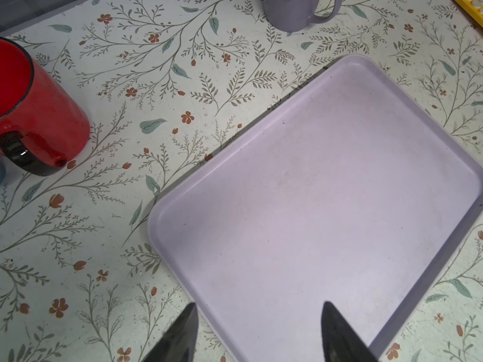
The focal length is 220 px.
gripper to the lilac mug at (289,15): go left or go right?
right
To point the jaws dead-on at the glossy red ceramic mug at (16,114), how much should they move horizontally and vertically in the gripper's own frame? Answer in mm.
left 201 millimeters, then up 62 millimeters
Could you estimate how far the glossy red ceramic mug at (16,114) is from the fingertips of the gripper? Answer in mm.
247 millimeters
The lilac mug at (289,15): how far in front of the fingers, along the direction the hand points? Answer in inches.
13.1 inches
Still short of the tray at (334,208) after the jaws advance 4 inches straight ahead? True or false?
true
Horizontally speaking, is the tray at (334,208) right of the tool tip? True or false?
true
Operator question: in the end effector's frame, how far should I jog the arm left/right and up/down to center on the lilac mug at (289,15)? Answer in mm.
right 50 millimeters, then up 164 millimeters
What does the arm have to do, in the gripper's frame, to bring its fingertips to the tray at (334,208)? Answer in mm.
right 96 millimeters, then down 49 millimeters, then forward 168 millimeters
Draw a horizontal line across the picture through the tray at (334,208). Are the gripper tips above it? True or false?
false
